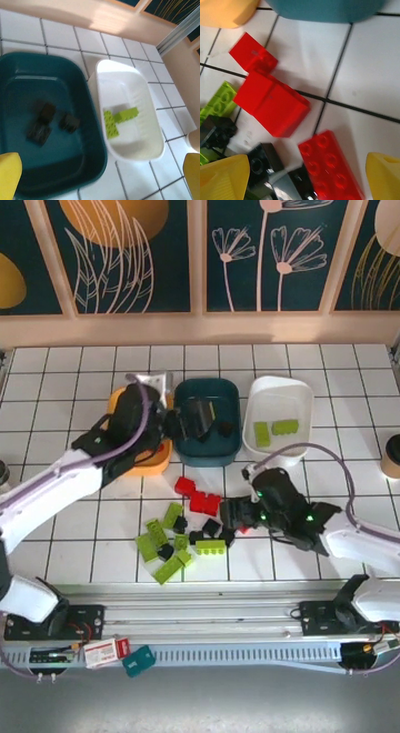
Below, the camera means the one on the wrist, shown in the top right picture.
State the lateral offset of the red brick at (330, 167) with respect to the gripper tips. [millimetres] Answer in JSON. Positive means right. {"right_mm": 20}
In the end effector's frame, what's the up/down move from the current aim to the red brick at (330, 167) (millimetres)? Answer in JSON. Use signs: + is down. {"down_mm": 31}
